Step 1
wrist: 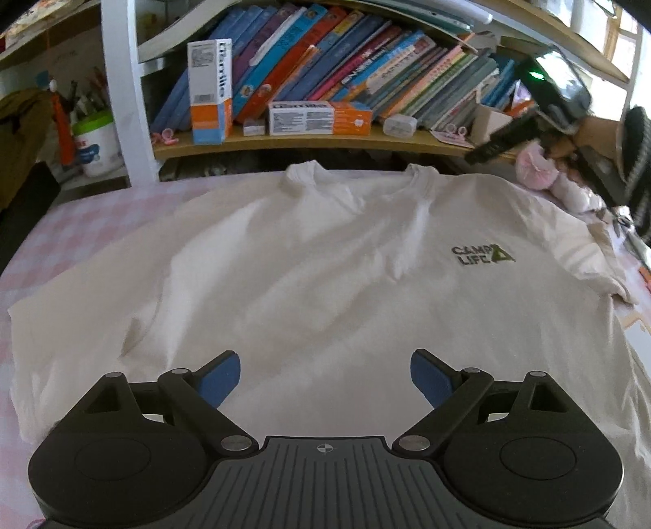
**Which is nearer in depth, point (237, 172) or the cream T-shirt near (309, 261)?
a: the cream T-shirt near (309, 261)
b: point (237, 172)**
a

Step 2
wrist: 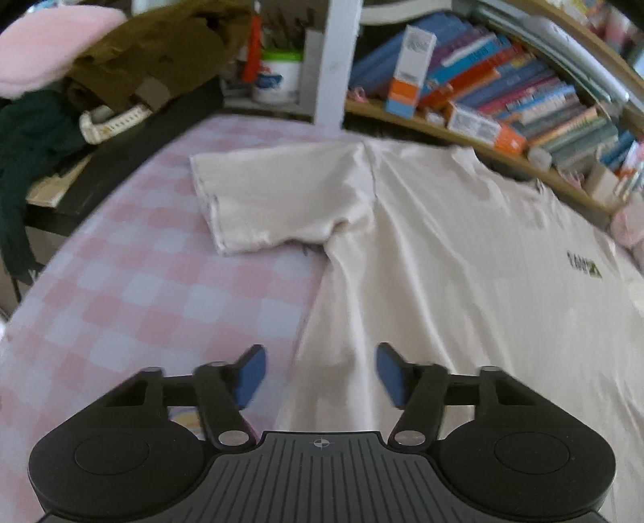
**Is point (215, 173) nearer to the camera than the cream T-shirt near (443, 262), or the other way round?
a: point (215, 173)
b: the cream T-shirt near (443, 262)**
b

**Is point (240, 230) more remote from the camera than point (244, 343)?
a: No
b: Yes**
b

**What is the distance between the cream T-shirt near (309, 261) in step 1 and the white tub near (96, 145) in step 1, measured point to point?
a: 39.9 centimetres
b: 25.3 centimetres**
a

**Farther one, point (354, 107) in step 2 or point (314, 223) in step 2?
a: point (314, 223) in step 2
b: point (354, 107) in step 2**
b

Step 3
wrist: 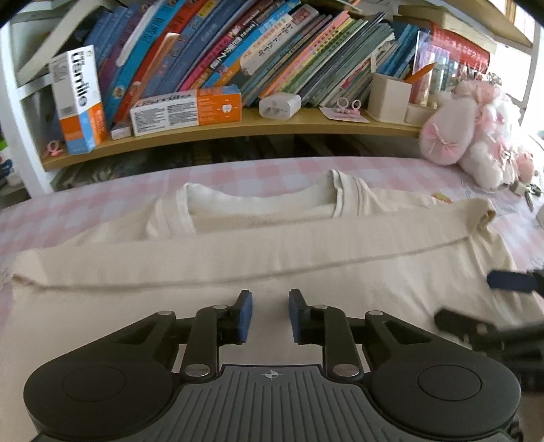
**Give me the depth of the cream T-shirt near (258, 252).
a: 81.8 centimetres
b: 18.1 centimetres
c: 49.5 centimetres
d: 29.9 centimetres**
b

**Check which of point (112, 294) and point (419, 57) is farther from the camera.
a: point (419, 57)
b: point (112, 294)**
a

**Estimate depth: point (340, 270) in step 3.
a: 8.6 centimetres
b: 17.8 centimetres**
b

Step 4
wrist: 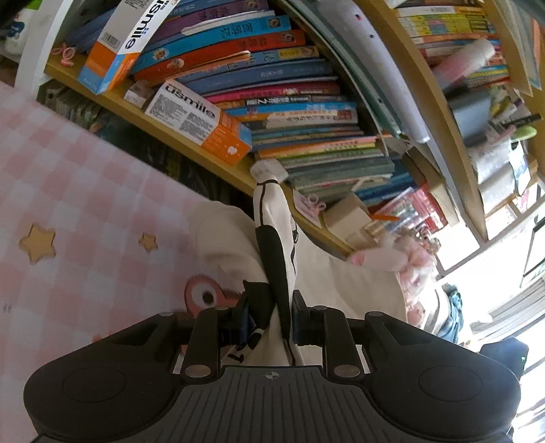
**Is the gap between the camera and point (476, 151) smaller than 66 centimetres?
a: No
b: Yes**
b

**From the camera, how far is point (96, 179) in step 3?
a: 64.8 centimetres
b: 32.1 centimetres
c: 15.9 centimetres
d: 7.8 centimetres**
b

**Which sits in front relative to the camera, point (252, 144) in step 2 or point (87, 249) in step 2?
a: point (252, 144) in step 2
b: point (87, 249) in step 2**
b

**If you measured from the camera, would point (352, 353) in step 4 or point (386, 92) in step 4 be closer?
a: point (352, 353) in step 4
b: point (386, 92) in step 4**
a

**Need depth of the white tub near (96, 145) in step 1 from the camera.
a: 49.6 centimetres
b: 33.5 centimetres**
b

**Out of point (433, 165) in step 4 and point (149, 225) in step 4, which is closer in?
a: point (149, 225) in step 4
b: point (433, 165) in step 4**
a

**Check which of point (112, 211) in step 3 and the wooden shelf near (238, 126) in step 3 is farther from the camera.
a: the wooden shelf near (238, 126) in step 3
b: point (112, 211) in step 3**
a

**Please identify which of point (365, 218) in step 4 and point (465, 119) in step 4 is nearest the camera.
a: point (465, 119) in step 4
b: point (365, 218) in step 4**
a

